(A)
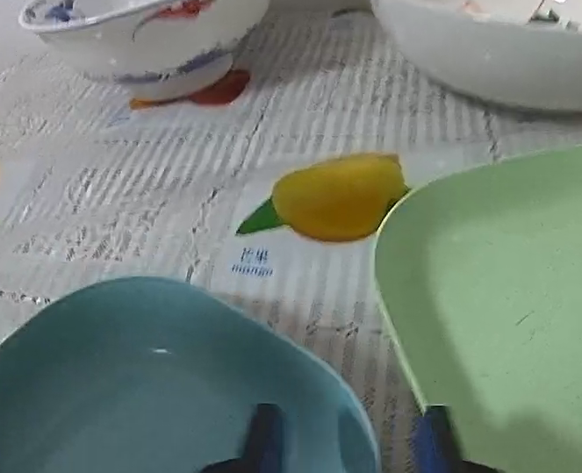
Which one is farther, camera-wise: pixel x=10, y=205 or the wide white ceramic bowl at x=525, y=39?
pixel x=10, y=205
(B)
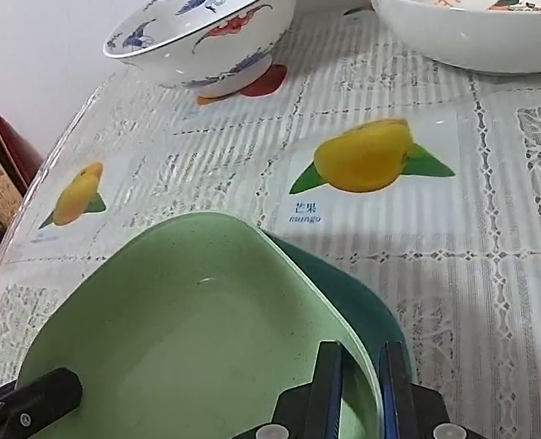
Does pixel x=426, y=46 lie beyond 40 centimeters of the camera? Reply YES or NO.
NO
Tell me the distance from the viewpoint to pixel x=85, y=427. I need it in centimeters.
15.8 centimeters
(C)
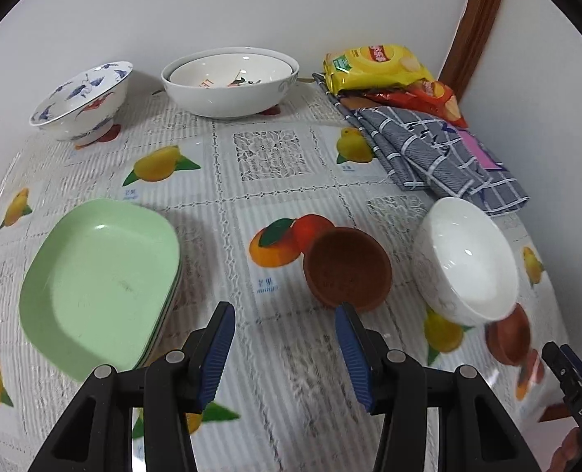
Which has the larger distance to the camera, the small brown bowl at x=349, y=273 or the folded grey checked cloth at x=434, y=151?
the folded grey checked cloth
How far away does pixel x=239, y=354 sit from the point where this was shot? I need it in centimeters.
16.8 centimeters
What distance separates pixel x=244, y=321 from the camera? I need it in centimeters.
18.2 centimeters
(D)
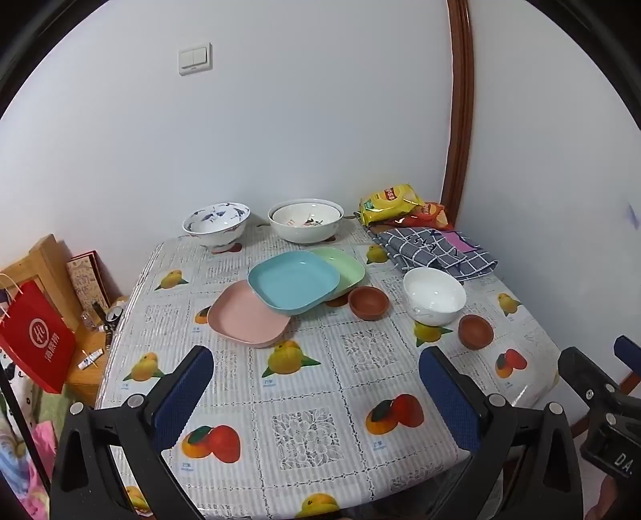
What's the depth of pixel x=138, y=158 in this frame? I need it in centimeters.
50.1 centimeters
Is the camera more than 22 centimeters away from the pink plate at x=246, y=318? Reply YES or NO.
YES
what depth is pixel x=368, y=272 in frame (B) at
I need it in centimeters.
18.9 centimeters
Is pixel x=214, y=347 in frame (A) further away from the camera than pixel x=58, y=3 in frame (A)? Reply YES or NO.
NO
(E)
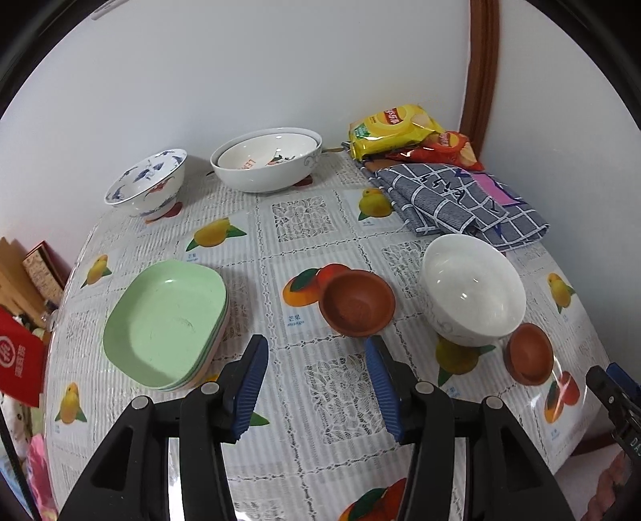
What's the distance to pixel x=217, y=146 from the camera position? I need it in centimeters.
43.8 centimeters
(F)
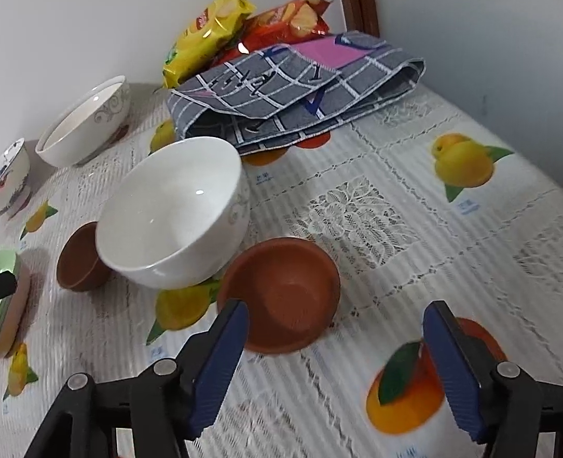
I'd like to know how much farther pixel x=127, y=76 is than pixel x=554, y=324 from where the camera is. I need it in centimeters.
38.2 centimeters
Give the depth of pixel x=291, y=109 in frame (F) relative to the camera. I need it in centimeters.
30.1 centimeters
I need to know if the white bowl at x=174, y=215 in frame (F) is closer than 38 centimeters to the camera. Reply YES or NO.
YES
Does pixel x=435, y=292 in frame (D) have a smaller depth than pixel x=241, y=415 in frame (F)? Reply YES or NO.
NO
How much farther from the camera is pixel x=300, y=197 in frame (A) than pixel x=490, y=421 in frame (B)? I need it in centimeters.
10.6 centimeters
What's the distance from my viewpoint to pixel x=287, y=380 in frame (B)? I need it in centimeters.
14.1 centimeters
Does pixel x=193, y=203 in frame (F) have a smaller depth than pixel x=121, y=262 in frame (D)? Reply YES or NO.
YES
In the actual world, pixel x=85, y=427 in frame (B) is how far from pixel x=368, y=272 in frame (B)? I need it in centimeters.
15.2 centimeters
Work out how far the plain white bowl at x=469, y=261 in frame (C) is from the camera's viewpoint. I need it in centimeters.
21.9 centimeters
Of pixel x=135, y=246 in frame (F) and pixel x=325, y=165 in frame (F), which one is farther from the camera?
pixel x=325, y=165 in frame (F)
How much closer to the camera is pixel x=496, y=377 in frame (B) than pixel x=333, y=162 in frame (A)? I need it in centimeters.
11.2 centimeters
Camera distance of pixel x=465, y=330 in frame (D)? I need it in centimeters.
37.1 centimeters
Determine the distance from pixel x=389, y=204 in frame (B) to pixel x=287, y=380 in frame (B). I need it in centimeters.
10.9 centimeters
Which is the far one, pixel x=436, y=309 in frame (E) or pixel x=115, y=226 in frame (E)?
pixel x=115, y=226 in frame (E)
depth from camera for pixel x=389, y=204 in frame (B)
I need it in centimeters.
20.8 centimeters
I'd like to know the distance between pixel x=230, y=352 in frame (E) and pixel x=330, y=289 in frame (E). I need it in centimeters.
11.8 centimeters
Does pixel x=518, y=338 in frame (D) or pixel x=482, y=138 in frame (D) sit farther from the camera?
pixel x=482, y=138 in frame (D)
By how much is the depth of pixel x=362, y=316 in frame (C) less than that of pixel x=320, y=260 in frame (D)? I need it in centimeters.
25.9 centimeters
